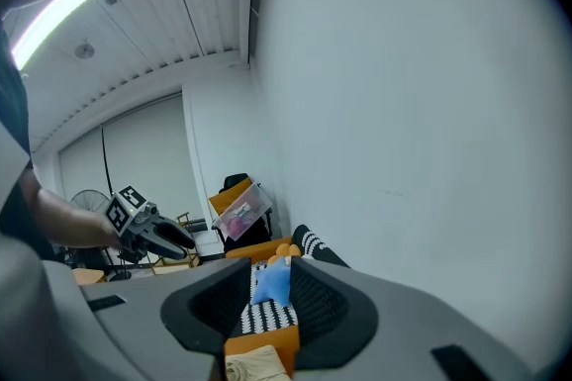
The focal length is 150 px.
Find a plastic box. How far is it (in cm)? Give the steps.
Location: (252, 203)
Endpoints: (223, 232), (263, 193)
Apparent span = sqrt((263 - 223)^2 + (232 - 193)^2) = 56 px
Actual span: about 59.7 cm
Depth = focal length * actual span / apparent span = 150 * 59.7 / 56 = 159.9 cm
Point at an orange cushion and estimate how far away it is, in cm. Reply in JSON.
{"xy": [220, 201], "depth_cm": 169.5}
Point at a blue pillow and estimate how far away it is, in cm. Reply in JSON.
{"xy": [272, 280], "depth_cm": 78.2}
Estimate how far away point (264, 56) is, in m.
1.312
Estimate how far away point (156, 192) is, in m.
1.956
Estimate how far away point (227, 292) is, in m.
0.077
